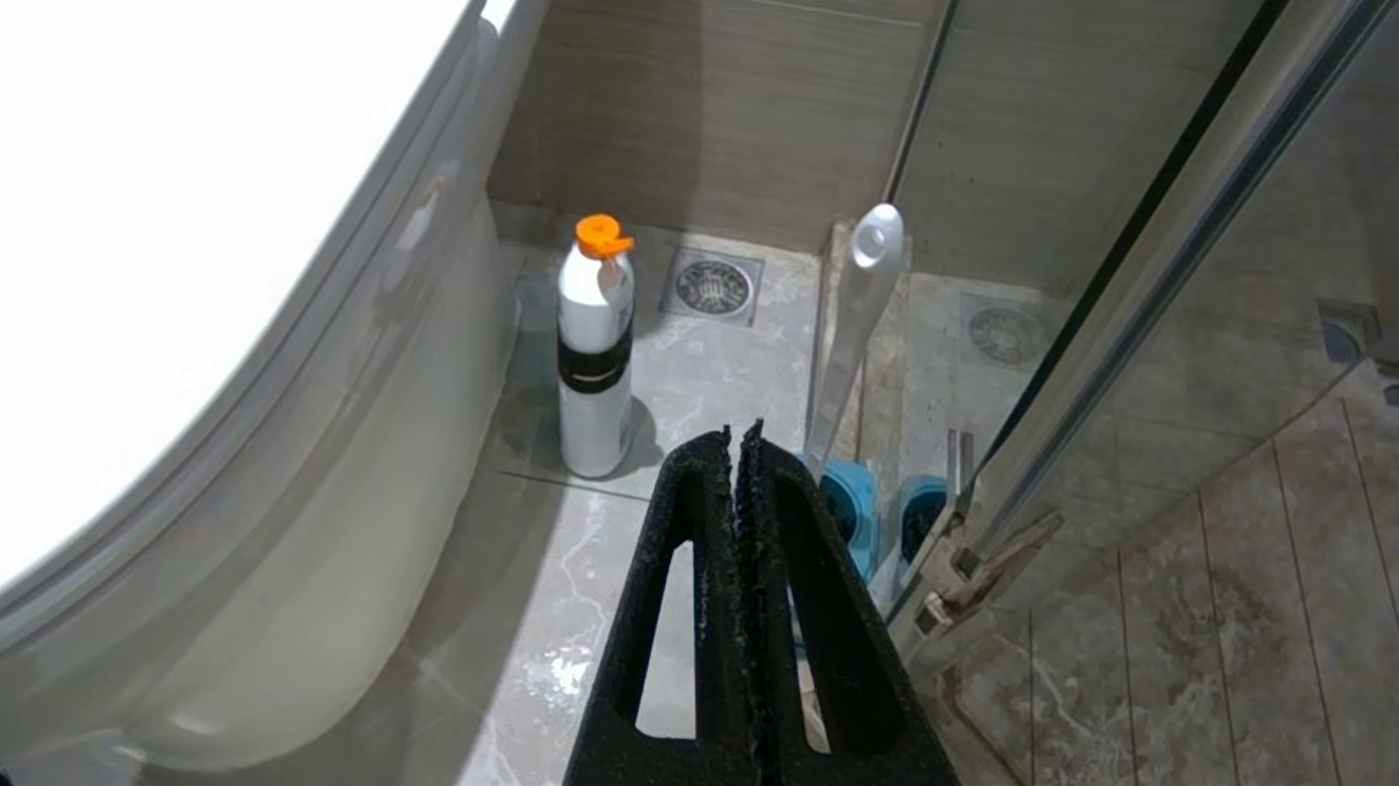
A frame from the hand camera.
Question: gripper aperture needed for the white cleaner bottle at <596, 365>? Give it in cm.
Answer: 5.2

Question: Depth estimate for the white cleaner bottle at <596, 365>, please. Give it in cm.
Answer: 65.4

